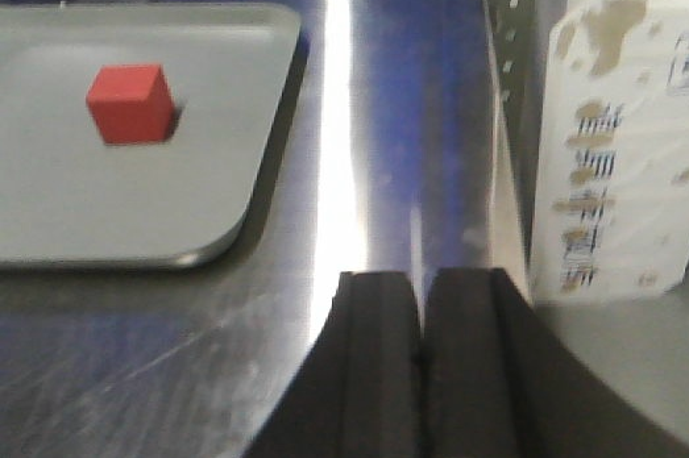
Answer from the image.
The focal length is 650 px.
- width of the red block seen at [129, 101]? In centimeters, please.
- ~4.8 centimeters
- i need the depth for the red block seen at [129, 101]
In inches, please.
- ~14.5 inches
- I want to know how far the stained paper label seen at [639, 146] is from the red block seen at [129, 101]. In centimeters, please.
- ~76.1 centimeters
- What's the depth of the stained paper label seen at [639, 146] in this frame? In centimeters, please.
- ~95.6 centimeters
